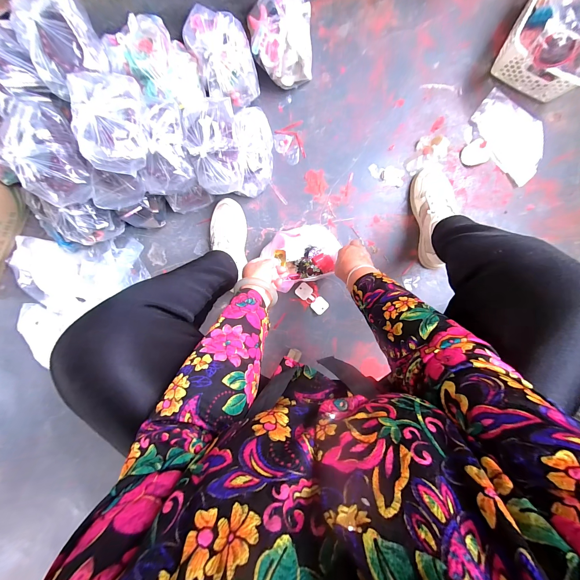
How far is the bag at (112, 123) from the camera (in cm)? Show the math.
Opposite edges: (107, 73), (107, 172)
Real size ≈ 18.3 cm
Size in pixels = 172 - 73 = 99 px
Focal length ≈ 260 px
Depth = focal length * real size / size in pixels = 260 * 18.3 / 99 = 48.1 cm
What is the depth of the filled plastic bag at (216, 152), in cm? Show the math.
Opposite edges: (204, 98), (222, 195)
Real size ≈ 20.8 cm
Size in pixels = sqrt((222 - 204)^2 + (195 - 98)^2) = 99 px
Depth = focal length * real size / size in pixels = 260 * 20.8 / 99 = 54.6 cm
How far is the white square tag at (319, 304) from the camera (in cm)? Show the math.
Opposite edges: (314, 299), (325, 311)
Real size ≈ 4.5 cm
Size in pixels = sqrt((325 - 314)^2 + (311 - 299)^2) = 16 px
Depth = focal length * real size / size in pixels = 260 * 4.5 / 16 = 73.1 cm
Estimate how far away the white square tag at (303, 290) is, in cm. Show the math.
Opposite edges: (297, 286), (310, 297)
Real size ≈ 4.6 cm
Size in pixels = sqrt((310 - 297)^2 + (297 - 286)^2) = 17 px
Depth = focal length * real size / size in pixels = 260 * 4.6 / 17 = 70.4 cm
